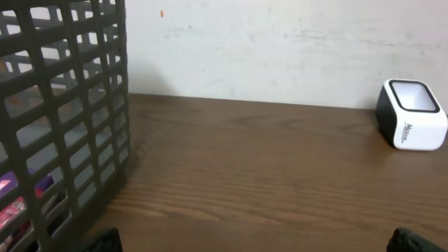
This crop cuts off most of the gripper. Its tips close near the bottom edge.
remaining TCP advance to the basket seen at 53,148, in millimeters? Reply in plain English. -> Only counting the approach direction, the basket seen at 53,148 is forward of the fingertip plane by 131mm.
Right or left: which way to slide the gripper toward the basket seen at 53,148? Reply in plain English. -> Measured against the claw, the basket seen at 53,148 lies left.
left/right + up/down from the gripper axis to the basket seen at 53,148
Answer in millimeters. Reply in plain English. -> The alignment correction needed for the basket seen at 53,148 in the gripper's frame is 163mm to the left and 31mm down.
